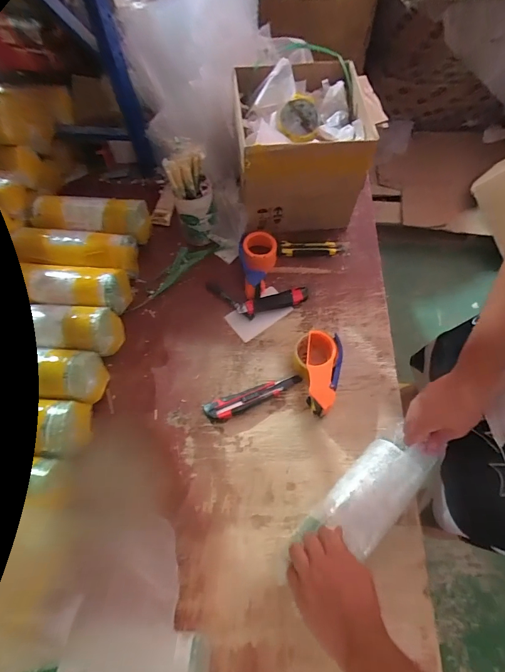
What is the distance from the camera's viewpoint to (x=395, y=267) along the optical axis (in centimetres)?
175.8

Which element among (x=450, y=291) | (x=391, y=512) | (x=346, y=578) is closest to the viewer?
(x=346, y=578)

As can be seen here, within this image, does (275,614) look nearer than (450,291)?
Yes

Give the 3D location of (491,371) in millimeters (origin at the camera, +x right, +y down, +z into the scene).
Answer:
(302, 46, 448)

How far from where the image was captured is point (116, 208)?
0.768 meters

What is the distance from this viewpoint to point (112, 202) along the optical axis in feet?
2.524

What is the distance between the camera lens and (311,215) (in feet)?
2.674

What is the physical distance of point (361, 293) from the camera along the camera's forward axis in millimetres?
781

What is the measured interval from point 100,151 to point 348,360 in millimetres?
797

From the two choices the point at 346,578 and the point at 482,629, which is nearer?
the point at 346,578

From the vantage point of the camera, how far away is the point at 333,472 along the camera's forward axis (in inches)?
24.02

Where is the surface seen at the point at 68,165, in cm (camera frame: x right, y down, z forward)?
(-47.9, -44.4, 92.2)

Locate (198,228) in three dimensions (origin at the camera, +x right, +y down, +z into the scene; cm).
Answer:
(-11.9, -23.9, 78.8)

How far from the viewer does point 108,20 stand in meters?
0.650

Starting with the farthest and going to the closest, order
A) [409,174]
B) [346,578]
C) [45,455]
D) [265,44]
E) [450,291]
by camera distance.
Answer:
[409,174]
[450,291]
[265,44]
[45,455]
[346,578]

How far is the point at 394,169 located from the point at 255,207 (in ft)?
4.516

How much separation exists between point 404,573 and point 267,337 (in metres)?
0.459

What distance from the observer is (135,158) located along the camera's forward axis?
2.965 ft

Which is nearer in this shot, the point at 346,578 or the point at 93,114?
the point at 346,578

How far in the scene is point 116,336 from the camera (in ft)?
2.286

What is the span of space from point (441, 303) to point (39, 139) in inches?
61.98

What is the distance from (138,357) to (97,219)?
318 mm

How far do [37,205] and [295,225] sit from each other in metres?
0.575
